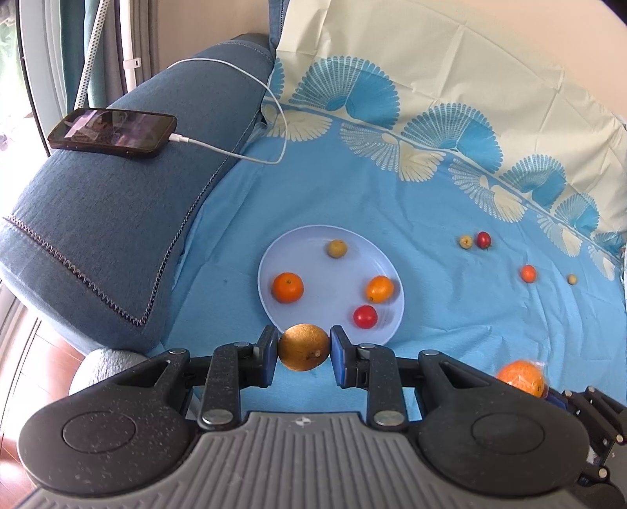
how much further back is pixel (475, 258) compared to pixel (238, 327)
[m]
0.151 m

Range to pixel (198, 304) (m)?
0.333 m

Pixel (246, 17) or pixel (348, 481): which one is nearer the camera?
pixel (348, 481)

Where along the depth axis is pixel (285, 13), counting from the camera (m)?
0.480 m

Compute the norm of the vector from pixel (348, 481) to pixel (238, 327). [m]
0.301 m

